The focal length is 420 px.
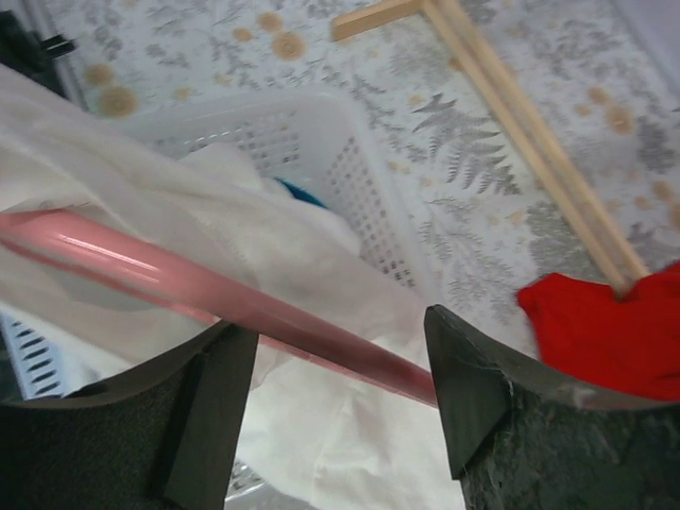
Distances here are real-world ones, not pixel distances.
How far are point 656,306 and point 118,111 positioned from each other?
58.7 centimetres

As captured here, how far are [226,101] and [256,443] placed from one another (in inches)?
10.45

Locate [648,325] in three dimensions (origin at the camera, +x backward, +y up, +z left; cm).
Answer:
(-40.0, -6.4, -29.6)

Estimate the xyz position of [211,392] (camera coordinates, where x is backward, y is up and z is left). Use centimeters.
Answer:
(-10.0, -3.2, 3.2)

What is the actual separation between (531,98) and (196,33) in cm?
41.8

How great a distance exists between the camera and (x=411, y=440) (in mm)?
297

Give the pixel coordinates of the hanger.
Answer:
[159, 278]

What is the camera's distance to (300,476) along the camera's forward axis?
0.277m

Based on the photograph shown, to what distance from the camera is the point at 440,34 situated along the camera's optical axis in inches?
20.61

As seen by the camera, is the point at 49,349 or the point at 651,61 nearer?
the point at 49,349

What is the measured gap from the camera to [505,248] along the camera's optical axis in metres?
0.462

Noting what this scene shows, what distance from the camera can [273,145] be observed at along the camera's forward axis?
39.2 centimetres

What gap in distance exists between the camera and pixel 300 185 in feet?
1.431

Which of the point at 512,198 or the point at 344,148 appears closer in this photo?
the point at 344,148

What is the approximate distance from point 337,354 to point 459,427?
0.149 feet

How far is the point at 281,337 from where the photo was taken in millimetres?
129

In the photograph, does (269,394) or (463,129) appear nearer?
(269,394)

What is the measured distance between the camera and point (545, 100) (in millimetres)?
529
